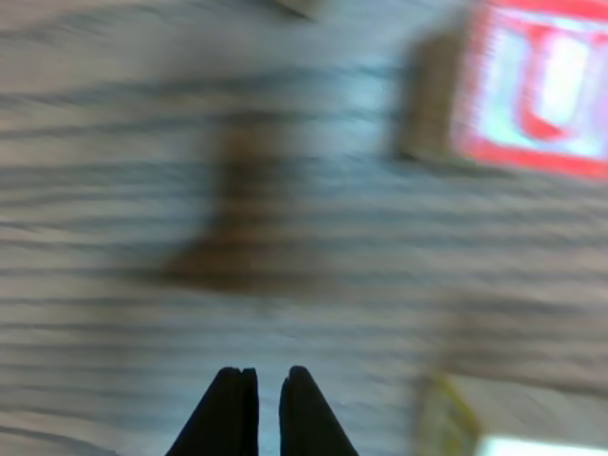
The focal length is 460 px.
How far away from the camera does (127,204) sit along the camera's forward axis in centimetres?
11.2

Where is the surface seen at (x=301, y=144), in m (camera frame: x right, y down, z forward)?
(-0.001, -0.021, 0.113)

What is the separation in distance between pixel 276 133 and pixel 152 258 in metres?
0.04

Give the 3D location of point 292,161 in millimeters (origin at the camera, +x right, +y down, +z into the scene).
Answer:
(-3, -17, 114)

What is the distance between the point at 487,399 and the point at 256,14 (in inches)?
4.32

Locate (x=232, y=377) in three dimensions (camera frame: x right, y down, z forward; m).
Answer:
(-0.013, 0.027, 0.083)

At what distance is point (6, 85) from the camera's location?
0.344 ft

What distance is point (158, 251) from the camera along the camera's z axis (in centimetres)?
11.5

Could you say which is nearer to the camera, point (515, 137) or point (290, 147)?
point (515, 137)

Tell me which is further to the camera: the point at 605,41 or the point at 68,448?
the point at 68,448

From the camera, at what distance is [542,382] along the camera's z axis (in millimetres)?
128

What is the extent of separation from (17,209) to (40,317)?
0.03m

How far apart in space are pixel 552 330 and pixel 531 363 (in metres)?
0.01

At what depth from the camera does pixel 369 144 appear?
0.12m

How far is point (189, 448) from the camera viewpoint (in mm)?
59

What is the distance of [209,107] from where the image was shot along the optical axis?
110mm

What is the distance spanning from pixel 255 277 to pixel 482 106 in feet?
0.21

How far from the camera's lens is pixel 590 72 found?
0.09 meters

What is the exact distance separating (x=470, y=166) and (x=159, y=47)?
8.1cm

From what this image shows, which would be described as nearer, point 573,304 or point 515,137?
point 515,137

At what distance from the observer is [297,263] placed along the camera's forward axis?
0.12m
